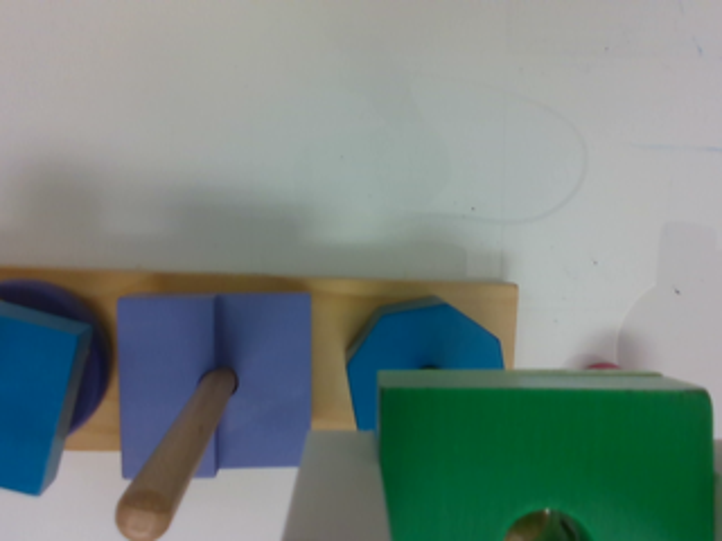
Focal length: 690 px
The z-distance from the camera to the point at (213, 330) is 0.29 metres.
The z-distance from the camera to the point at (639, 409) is 0.11 metres.
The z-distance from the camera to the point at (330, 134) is 0.34 metres.
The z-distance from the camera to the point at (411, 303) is 0.32 metres.
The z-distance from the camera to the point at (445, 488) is 0.11 metres.
